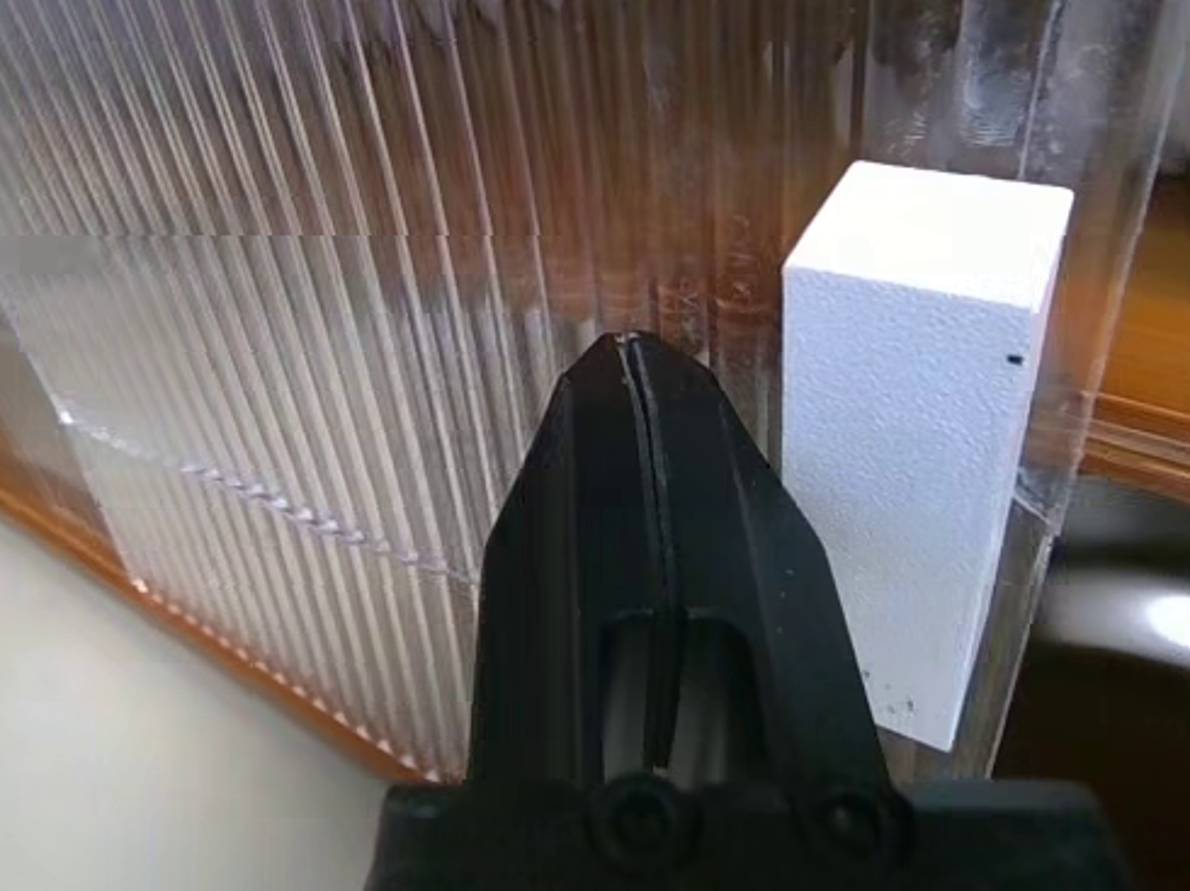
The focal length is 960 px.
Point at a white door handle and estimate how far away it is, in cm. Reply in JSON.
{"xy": [926, 435], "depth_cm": 8.4}
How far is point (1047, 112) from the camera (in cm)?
9.3
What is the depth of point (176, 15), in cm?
17.1
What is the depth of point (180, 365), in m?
0.236
